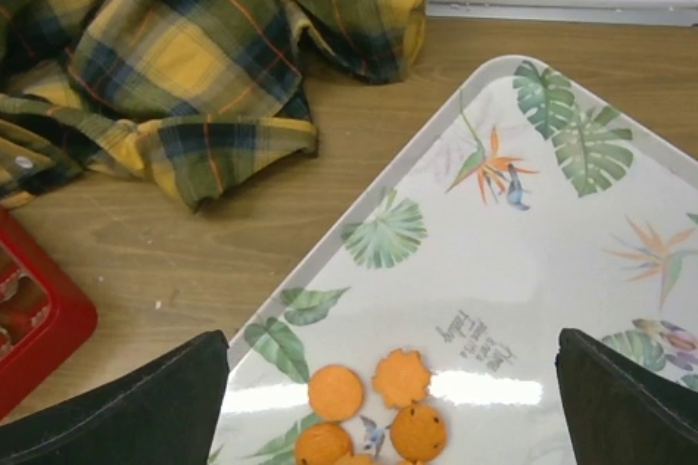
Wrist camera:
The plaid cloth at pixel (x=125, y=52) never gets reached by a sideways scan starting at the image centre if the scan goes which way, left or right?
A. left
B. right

B

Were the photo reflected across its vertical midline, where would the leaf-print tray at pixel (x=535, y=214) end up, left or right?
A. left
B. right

A

